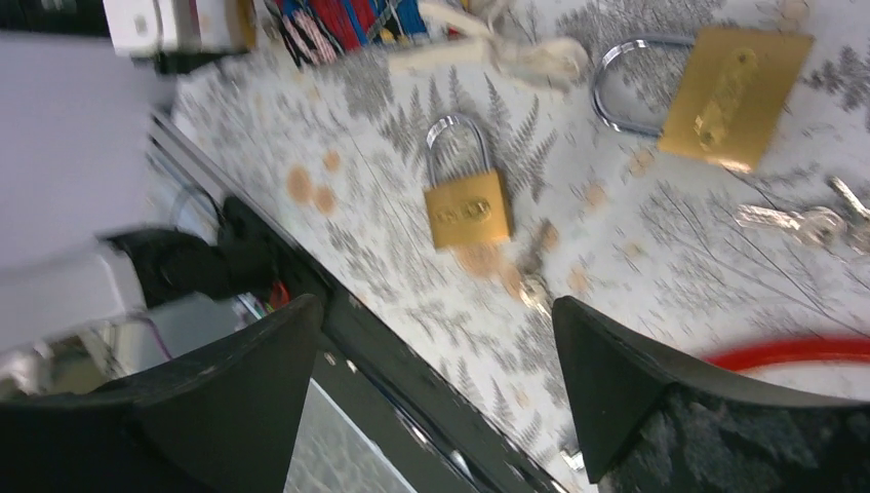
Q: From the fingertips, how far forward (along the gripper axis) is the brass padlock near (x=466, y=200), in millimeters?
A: approx. 155 mm
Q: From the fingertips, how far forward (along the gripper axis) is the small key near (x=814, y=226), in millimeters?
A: approx. 73 mm
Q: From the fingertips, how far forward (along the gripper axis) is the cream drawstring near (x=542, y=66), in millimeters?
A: approx. 197 mm
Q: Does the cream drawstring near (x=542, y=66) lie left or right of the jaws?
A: right
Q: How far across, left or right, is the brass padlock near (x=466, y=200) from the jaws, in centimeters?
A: right: 2.0 cm
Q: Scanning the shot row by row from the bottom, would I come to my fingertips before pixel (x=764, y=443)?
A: no
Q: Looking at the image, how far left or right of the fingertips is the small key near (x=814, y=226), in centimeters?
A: right: 19.3 cm
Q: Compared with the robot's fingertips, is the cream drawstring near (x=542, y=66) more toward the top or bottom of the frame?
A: top
